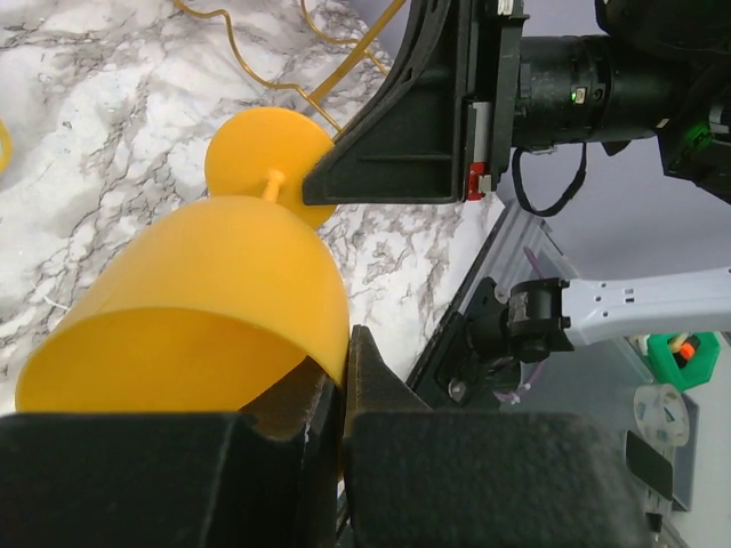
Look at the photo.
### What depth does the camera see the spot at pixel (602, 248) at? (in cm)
Depth: 78.6 cm.

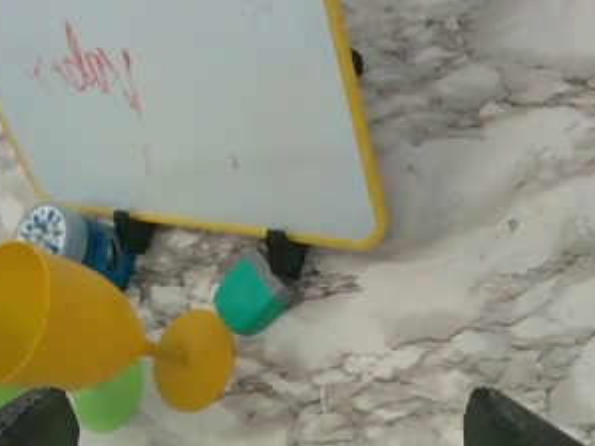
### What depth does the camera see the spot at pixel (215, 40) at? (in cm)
Depth: 45.7 cm.

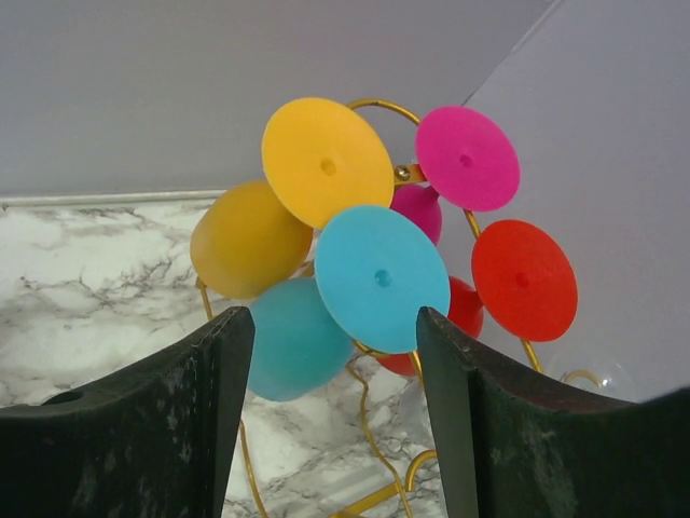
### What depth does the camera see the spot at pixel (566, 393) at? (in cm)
Depth: 7.2 cm.

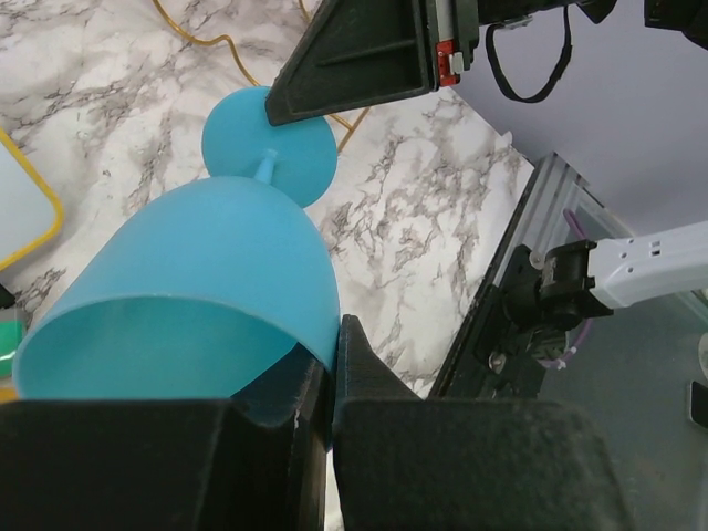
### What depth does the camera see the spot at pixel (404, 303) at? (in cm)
Depth: 53.0 cm.

